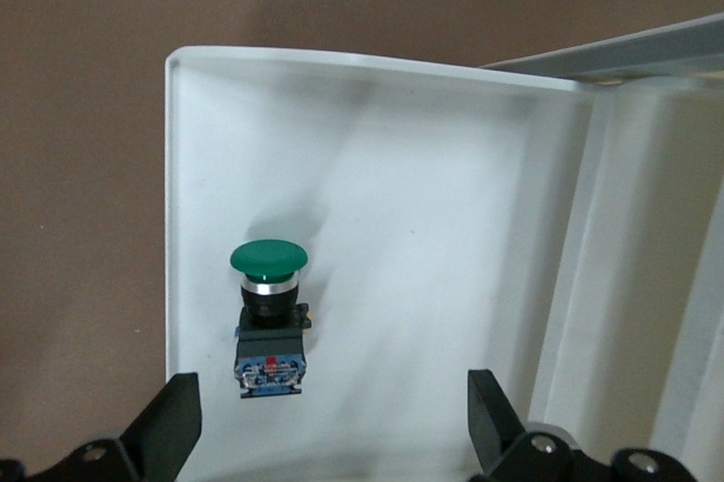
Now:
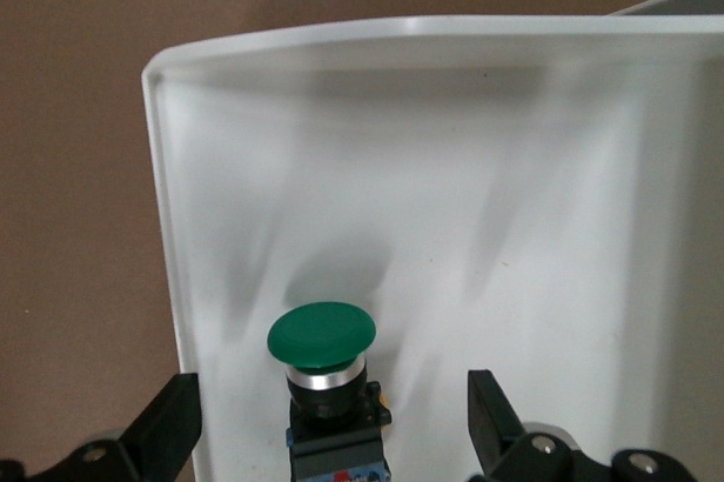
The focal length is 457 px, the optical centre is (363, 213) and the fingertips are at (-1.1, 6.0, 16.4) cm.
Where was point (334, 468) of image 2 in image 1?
[266, 353]
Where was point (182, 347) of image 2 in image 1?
[169, 256]
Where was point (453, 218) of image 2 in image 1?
[378, 192]
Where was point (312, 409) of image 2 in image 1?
[255, 309]
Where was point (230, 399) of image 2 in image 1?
[198, 300]
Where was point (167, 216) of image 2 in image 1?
[170, 163]
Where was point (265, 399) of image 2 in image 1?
[223, 306]
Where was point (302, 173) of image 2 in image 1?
[272, 145]
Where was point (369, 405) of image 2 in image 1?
[297, 316]
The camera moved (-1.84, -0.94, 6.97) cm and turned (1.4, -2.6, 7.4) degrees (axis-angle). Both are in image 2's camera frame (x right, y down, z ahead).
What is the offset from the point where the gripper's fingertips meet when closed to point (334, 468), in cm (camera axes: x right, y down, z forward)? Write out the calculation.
Match in image 1: (266, 353)
Lens distortion: small
With the camera's turn undone = (266, 353) rotated by (-1.4, 2.6, -7.4) degrees = (306, 374)
Parallax in y = 374 - 468 = -94 px
Pixels from centre = 374 - 213 = 161 px
Depth = (focal length · move down - pixels from centre · move ahead) / parallax = (457 · (-0.94) - 161 · 6.97) / (-94) = (-429.58 - 1122.17) / (-94) = -1551.75 / (-94) = 16.5 cm
Right of the camera = (x - centre x) · depth / focal length = (334 - 363) · 16.5 / 457 = -1.0 cm
Down from the camera = (y - centre y) · depth / focal length = (468 - 213) · 16.5 / 457 = 9.2 cm
Offset = (right, down, depth) - fingertips = (-1.0, 9.2, 16.5) - (-1.1, 6.0, 16.4) = (0.1, 3.2, 0.1) cm
Between the fingers? no
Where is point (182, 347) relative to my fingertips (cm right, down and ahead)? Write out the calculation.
Match in image 1: (169, 256)
Lens distortion: small
With the camera's turn undone = (169, 256) rotated by (-1.4, 2.6, -7.4) degrees = (200, 289)
Parallax in y = 289 - 347 = -58 px
Pixels from centre = 289 - 213 = 76 px
Depth = (focal length · move down - pixels from centre · move ahead) / parallax = (457 · (-0.94) - 76 · 6.97) / (-58) = (-429.58 - 529.72) / (-58) = -959.3 / (-58) = 16.5 cm
Right of the camera = (x - centre x) · depth / focal length = (182 - 363) · 16.5 / 457 = -6.5 cm
Down from the camera = (y - centre y) · depth / focal length = (347 - 213) · 16.5 / 457 = 4.8 cm
Offset = (right, down, depth) - fingertips = (-6.5, 4.8, 16.5) - (-1.1, 6.0, 16.4) = (-5.4, -1.2, 0.1) cm
Between the fingers? no
